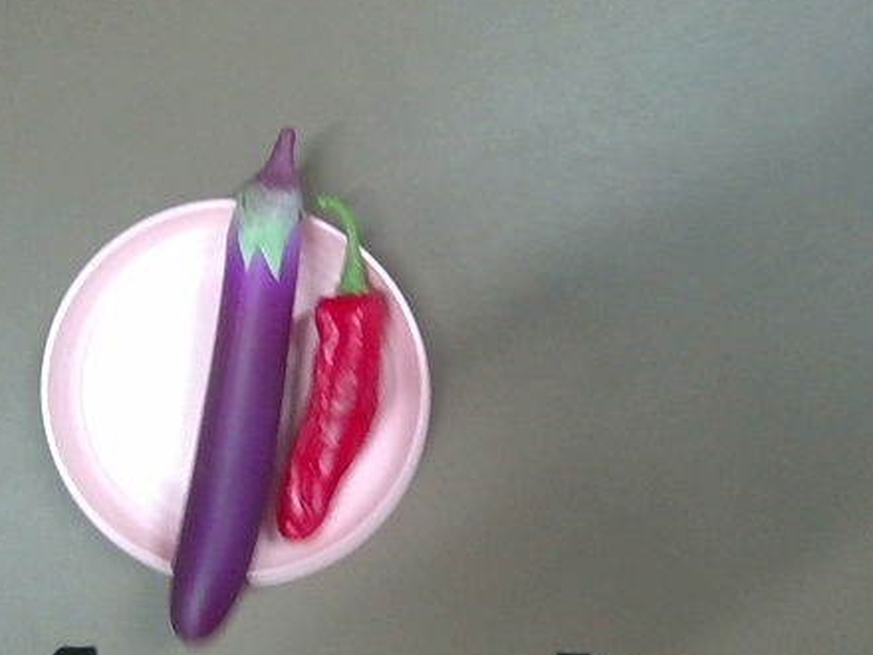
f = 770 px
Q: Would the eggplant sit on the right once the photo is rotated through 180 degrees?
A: yes
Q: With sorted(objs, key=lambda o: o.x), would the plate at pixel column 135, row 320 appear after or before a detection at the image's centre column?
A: before
